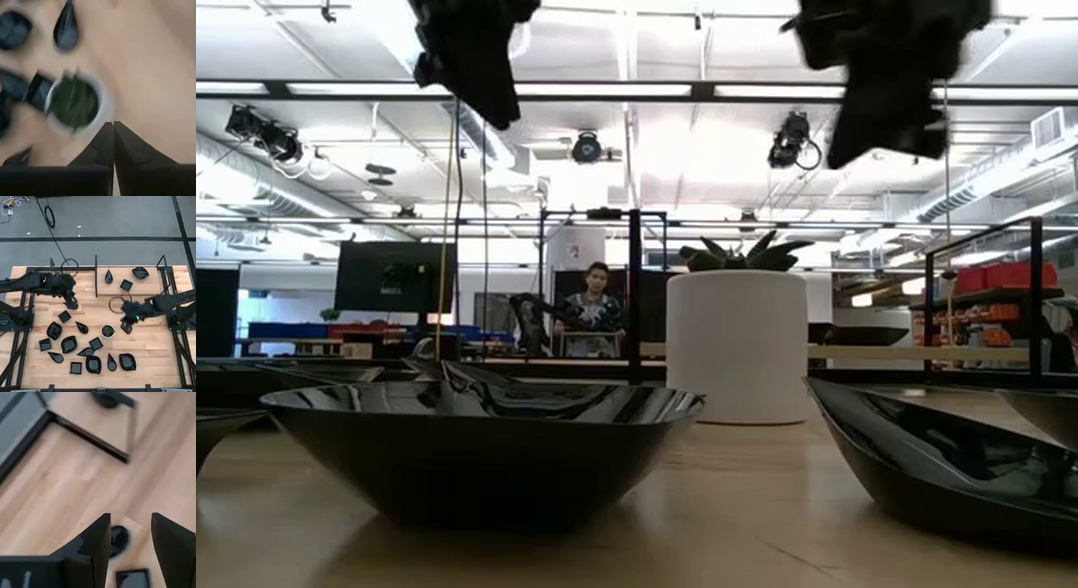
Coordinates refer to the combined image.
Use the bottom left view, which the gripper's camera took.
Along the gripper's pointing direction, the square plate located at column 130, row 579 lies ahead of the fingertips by 0.139 m.
